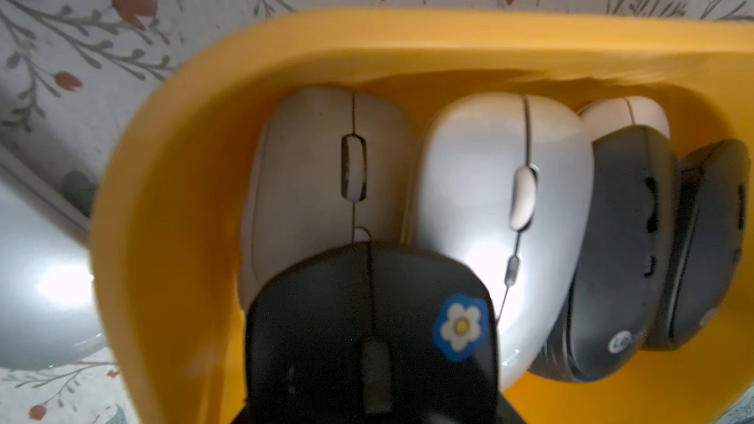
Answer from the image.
Query: If the jaws kept going straight ahead, would they pass within 3cm of the white mouse at pixel [309, 184]?
A. No
B. Yes
Result: A
Query: How far is it, along the gripper's heading, from the fingertips to the white mouse at pixel [309, 184]?
A. 3.0cm
B. 1.6cm
Result: B
Query: How far is the blue flower sticker at pixel [461, 327] displaced vertically from the end effector's aim, in the end effector frame?
A. down 4.4cm
B. up 4.4cm
Result: B
Query: How much left-right adjustment before the fingers are lined up with the blue flower sticker at pixel [461, 327]?
Result: Right 1.8cm.
Query: Camera distance of the blue flower sticker at pixel [461, 327]?
A. 3.3cm
B. 6.2cm
Result: B
